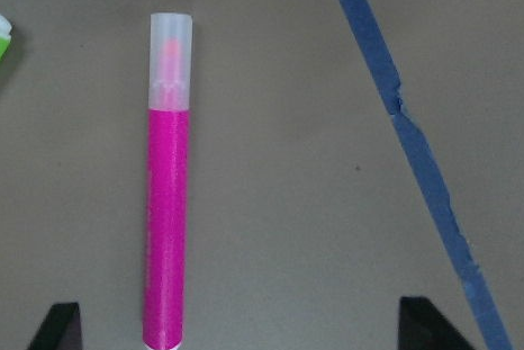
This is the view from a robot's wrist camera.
the pink pen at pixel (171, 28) observed depth - 19.0 cm
end effector lateral offset to the pink pen - 2.2 cm left
